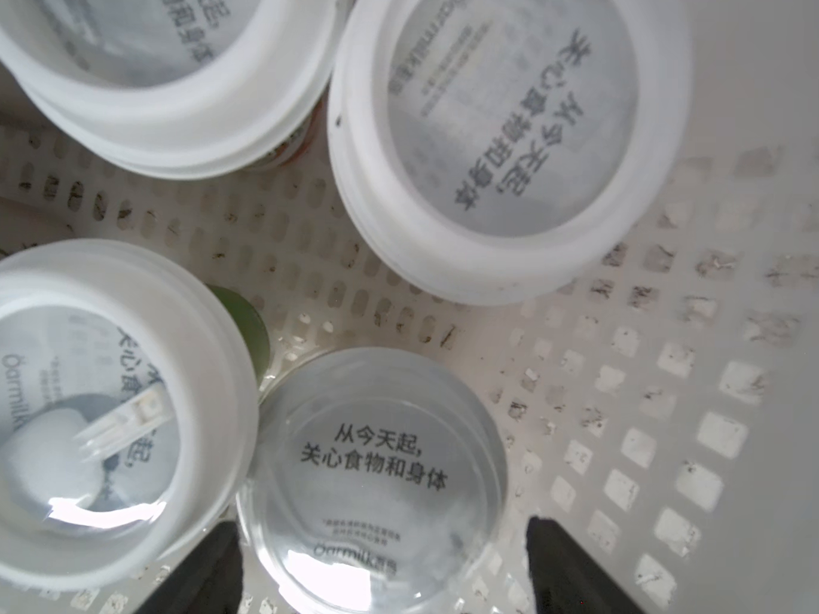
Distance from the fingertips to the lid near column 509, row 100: 9.3 centimetres.
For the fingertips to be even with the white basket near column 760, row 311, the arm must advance 0.7 centimetres.
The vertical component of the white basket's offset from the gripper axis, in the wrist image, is 5.5 centimetres up.
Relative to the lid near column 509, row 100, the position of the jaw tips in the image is lower.
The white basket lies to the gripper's right.
